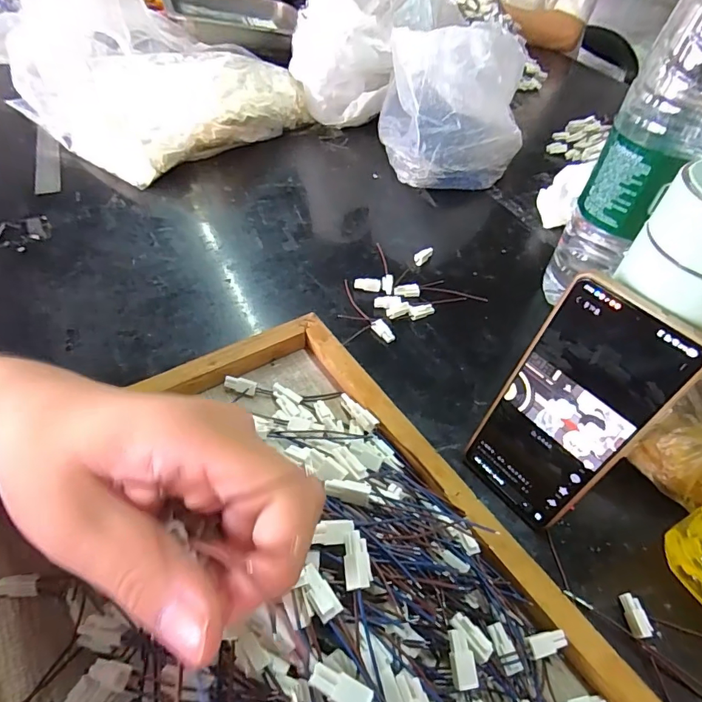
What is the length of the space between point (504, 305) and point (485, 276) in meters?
0.053

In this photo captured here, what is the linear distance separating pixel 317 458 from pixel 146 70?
70.1 cm

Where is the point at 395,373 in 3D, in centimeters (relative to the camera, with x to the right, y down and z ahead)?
(4.0, 2.3, 41.3)

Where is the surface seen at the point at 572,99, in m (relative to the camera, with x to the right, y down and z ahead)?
(0.543, -0.607, 1.159)

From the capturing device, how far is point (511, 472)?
1.043 ft

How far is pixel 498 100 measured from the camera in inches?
24.08

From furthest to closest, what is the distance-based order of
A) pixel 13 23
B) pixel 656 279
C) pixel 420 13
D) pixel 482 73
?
pixel 13 23 > pixel 420 13 > pixel 482 73 > pixel 656 279

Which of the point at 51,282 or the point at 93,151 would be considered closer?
the point at 51,282

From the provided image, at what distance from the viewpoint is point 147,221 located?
569 mm

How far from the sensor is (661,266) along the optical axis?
0.771 ft

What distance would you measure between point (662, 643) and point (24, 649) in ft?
1.255

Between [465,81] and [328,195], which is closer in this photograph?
[465,81]

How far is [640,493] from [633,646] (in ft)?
0.366

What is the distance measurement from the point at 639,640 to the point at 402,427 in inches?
7.96

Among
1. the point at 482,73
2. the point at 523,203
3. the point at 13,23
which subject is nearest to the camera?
the point at 482,73

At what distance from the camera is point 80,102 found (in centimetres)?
69.4

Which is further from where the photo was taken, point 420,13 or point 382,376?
point 420,13

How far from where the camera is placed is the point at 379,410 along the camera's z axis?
35.3cm

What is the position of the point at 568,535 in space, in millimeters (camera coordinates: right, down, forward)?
(157, 133, 312)

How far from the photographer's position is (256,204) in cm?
60.8

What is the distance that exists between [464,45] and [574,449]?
525mm

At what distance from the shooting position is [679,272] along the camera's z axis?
0.227 meters

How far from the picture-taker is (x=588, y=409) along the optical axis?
10.38 inches
